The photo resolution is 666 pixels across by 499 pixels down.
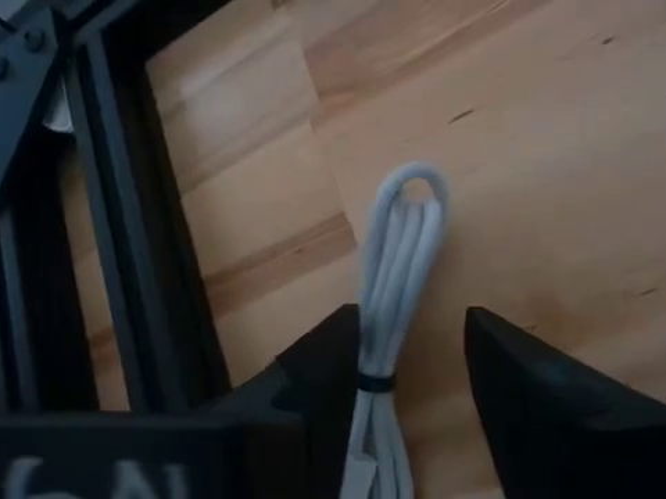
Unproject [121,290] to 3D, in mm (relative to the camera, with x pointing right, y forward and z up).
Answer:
(-67, 150, -13)

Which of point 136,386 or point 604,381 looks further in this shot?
point 136,386

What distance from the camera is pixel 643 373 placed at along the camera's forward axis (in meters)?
0.096

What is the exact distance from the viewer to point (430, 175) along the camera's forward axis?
0.371 ft

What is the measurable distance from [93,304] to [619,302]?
170 mm

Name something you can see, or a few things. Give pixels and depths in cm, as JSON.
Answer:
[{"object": "black frame rail", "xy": [126, 264], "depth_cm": 15.3}]

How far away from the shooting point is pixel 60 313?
16.9cm

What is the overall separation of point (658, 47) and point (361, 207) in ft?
0.288

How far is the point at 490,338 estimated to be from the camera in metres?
0.086

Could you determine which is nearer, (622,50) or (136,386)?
(622,50)

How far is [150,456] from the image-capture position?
35 millimetres

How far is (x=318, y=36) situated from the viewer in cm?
15.1

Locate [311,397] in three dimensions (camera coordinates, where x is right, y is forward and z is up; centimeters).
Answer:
(-0.3, 6.3, -2.1)

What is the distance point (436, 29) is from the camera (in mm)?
133

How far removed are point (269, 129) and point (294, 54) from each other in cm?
2.7

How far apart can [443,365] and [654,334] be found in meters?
0.050

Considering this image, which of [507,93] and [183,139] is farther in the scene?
[183,139]

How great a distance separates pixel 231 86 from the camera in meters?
0.164
